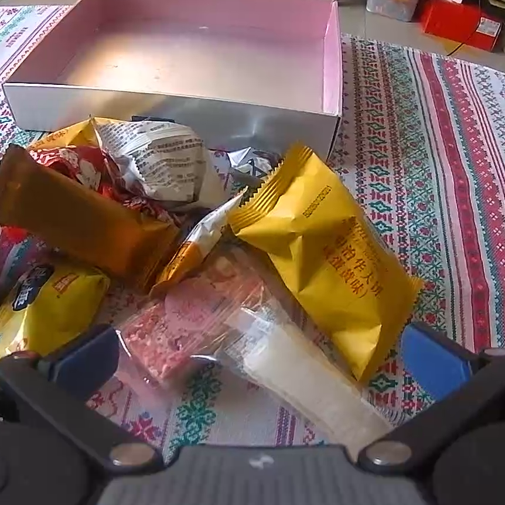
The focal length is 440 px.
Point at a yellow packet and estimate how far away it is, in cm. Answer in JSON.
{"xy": [303, 218], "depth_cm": 20.0}
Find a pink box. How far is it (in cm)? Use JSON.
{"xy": [241, 64], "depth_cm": 37.9}
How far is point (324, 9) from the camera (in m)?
0.395
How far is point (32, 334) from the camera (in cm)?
18.7
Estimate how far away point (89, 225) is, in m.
0.205
